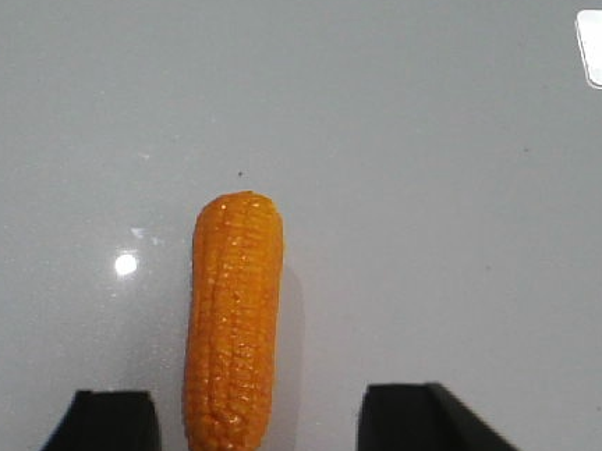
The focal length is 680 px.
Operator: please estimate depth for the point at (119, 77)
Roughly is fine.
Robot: 17 in or so.
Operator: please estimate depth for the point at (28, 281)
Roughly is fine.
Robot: 14 in or so.
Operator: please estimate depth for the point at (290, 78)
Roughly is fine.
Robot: 17 in or so.
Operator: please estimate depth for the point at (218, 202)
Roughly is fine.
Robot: 13 in or so.
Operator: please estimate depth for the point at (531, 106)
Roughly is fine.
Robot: 17 in or so.
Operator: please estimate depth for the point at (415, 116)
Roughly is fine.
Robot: 16 in or so.
